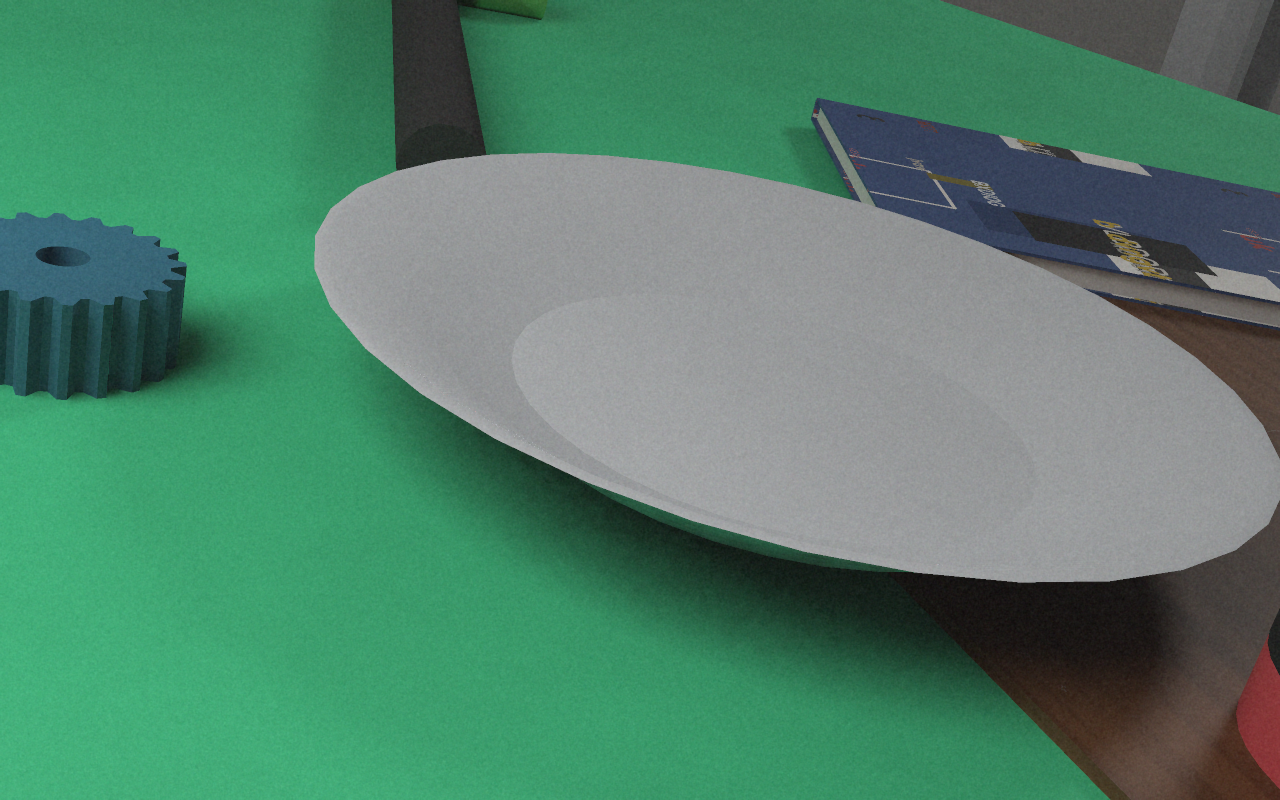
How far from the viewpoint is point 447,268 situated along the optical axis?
1.150 feet

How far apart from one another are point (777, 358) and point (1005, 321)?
66mm

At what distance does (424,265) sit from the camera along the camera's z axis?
34.3cm

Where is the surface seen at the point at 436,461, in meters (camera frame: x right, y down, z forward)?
(-0.039, 0.012, 0.301)

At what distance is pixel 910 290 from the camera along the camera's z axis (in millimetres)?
405

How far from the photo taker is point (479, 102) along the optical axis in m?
0.541

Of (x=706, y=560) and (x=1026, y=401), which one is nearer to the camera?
(x=706, y=560)

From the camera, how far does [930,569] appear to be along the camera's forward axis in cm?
24.5

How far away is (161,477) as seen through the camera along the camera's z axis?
0.274m

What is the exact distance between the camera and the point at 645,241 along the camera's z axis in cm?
40.1

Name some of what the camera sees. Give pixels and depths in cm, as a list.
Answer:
- gear (85,306): 28.8 cm

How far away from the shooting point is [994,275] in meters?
0.406

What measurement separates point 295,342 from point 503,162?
84mm

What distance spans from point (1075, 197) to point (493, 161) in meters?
0.248

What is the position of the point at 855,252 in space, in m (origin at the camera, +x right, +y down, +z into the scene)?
(0.057, -0.039, 0.414)

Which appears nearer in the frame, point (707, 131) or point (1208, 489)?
point (1208, 489)

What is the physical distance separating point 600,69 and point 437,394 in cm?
38.4

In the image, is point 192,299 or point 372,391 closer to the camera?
point 372,391
